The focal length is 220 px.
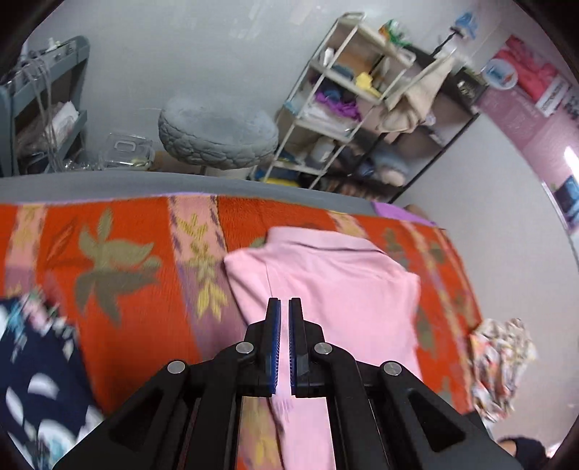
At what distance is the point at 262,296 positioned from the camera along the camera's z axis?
0.23 metres

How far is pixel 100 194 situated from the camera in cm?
19.3

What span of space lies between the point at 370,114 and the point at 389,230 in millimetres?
769

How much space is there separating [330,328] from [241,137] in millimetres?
472

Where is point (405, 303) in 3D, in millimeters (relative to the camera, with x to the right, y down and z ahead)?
(190, 93, 315)

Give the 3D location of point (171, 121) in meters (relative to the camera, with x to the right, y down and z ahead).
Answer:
(-0.295, -0.316, 0.446)

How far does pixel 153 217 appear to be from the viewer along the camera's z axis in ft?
0.71

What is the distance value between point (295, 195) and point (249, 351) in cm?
29.4

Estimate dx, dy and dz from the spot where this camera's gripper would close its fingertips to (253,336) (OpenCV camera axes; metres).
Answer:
(-0.015, 0.005, -0.040)

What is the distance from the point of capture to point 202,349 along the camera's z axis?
178 millimetres

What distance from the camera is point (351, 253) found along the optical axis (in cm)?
31.6

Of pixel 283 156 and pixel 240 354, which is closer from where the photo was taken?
pixel 240 354

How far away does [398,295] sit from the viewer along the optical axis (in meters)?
0.32

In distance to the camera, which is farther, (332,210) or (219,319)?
(332,210)

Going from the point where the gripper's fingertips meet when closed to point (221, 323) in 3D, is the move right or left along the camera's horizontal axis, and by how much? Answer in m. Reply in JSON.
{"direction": "left", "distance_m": 0.064}

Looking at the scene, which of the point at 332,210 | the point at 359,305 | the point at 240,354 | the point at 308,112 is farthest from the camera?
the point at 308,112

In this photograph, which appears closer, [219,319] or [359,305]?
[219,319]

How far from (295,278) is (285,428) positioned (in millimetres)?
167

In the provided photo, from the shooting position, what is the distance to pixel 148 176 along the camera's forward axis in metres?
0.24

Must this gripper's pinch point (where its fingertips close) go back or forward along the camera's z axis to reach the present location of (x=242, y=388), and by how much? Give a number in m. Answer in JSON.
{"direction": "back", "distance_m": 0.067}

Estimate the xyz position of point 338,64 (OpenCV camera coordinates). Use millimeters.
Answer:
(203, -727, 660)

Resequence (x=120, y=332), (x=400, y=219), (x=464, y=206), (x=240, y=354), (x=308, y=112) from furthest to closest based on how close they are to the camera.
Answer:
(x=464, y=206) > (x=308, y=112) > (x=400, y=219) > (x=120, y=332) > (x=240, y=354)

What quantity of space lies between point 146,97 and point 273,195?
2.824 ft

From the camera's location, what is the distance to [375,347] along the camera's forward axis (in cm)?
25.4

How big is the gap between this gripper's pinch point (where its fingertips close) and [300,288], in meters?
0.12

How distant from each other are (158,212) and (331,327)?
240mm

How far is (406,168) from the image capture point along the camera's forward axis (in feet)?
3.75
